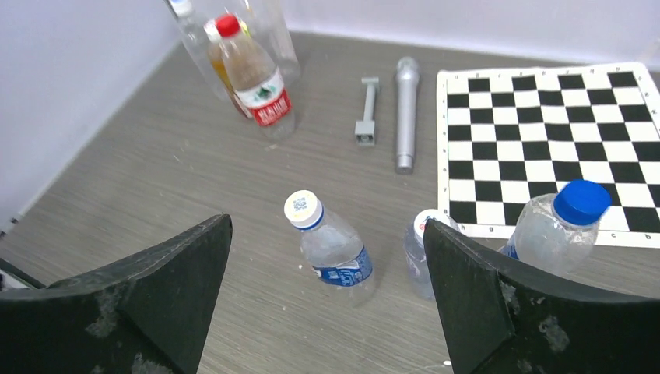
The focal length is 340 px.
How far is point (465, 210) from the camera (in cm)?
48.8
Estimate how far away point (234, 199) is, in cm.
58.0
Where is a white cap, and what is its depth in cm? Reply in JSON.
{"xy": [303, 209], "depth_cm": 27.5}
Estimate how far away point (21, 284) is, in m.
0.556
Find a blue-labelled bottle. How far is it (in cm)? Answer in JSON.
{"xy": [336, 253], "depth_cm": 32.5}
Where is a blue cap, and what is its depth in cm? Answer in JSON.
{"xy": [582, 201], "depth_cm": 23.0}
